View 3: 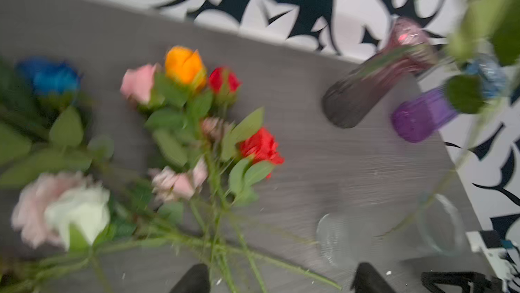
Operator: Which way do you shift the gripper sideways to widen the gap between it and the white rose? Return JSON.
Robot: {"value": "right"}
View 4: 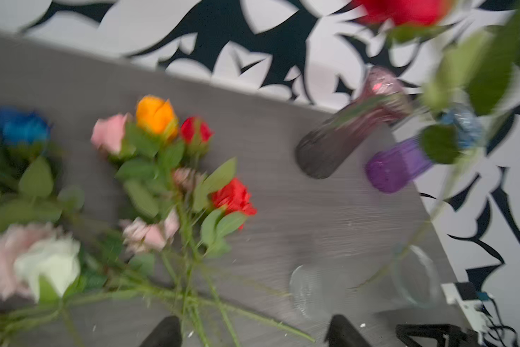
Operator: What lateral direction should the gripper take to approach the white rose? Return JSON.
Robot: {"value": "left"}
